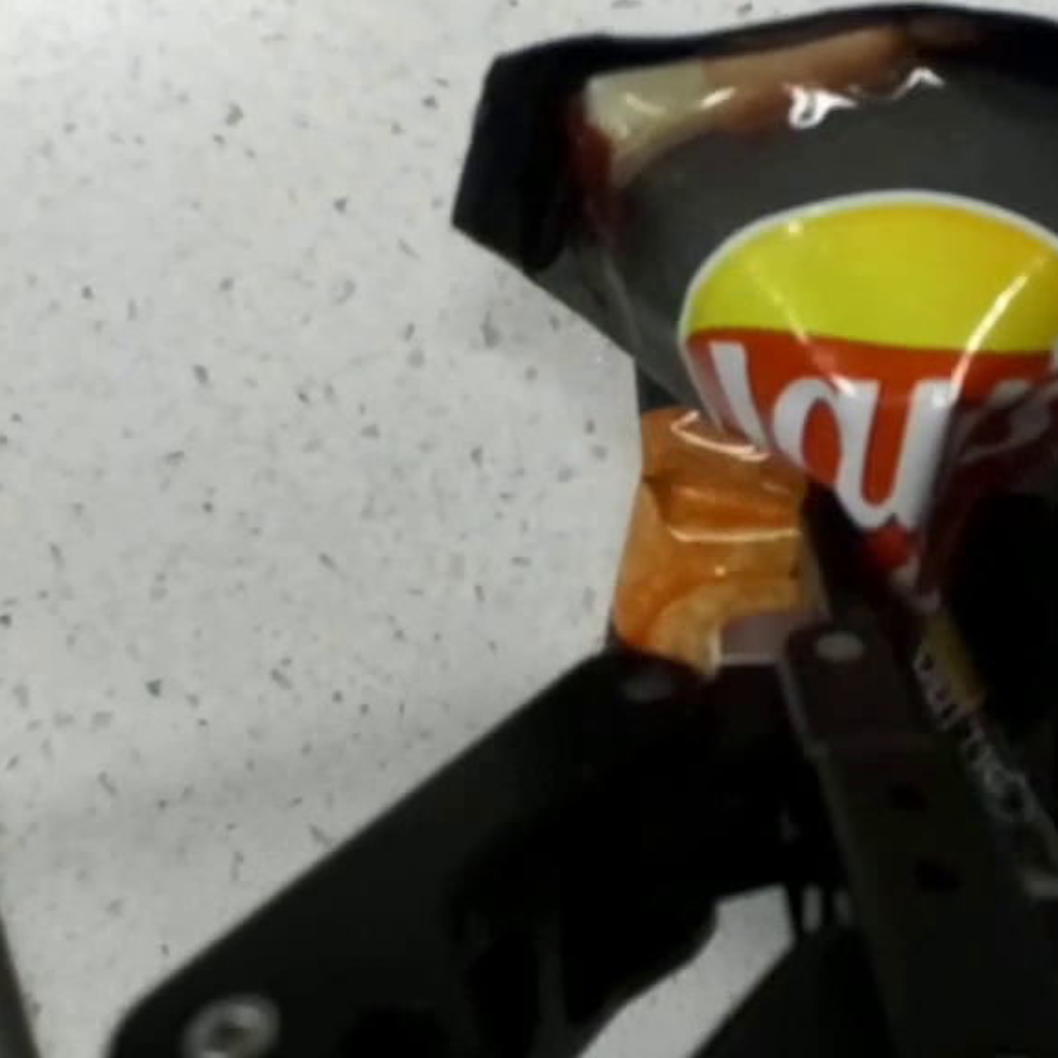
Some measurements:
Measured from the camera, the yellow-and-red logo is 13.3 cm away.
Width-wise, the yellow-and-red logo comes in at 3.8 cm.
The distance separating the packet at [920, 225] and the yellow-and-red logo at [913, 340] is roughly 1.2 cm.
